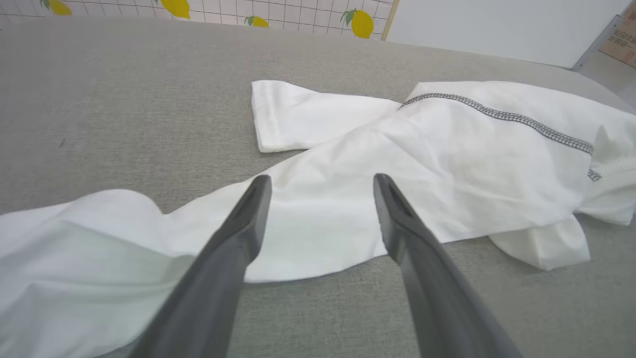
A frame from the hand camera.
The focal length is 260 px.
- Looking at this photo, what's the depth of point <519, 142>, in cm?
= 19.0
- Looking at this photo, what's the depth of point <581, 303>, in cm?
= 19.3
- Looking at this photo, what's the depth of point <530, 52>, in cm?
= 120.6
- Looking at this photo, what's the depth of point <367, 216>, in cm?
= 18.3
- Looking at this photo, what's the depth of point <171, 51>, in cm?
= 27.4
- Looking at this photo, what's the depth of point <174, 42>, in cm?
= 28.7
